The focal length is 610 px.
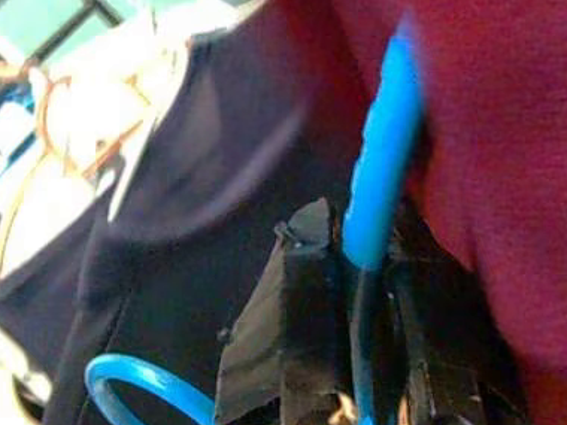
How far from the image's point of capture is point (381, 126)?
0.230 ft

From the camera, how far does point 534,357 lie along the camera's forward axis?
0.233ft

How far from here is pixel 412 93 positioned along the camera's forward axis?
0.068 meters

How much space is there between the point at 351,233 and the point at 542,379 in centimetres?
2.8

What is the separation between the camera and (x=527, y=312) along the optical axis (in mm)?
70

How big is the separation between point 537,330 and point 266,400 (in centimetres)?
3.2

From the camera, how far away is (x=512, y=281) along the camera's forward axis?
0.230 feet

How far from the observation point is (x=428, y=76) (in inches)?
2.53

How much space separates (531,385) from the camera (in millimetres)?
73

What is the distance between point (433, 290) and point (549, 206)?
0.057 ft

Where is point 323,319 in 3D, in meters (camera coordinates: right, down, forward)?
(0.005, 0.012, 0.072)

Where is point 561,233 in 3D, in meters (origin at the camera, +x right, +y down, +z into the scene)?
(0.029, 0.002, 0.063)

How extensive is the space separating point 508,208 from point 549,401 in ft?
0.080

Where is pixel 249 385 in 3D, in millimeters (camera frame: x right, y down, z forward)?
(-4, 19, 70)

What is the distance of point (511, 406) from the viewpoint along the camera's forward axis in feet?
0.213

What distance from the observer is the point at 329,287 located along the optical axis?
0.249 ft
